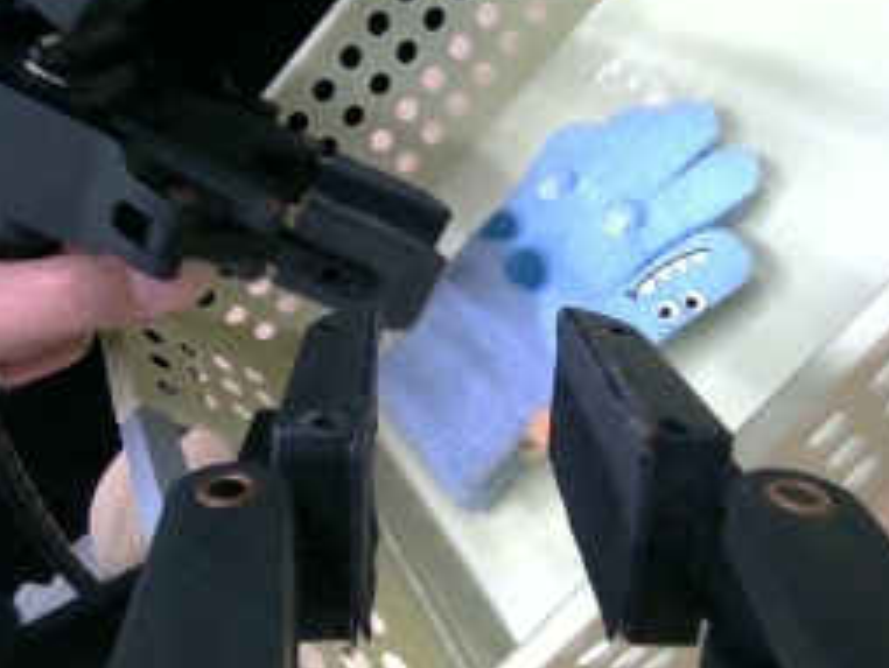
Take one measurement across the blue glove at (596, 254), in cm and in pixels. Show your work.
Actual span ~ 12.7 cm
Edges: (396, 428), (716, 150)
Apparent span = sqrt((716 - 396)**2 + (428 - 150)**2) = 424 px
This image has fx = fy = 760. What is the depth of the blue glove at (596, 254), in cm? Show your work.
Depth = focal length * actual span / apparent span = 760 * 12.7 / 424 = 22.8 cm
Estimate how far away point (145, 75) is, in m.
0.210
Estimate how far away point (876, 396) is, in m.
0.126
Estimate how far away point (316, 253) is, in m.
0.193
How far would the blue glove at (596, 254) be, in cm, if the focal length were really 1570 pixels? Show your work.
Depth = focal length * actual span / apparent span = 1570 * 12.7 / 424 = 47.0 cm
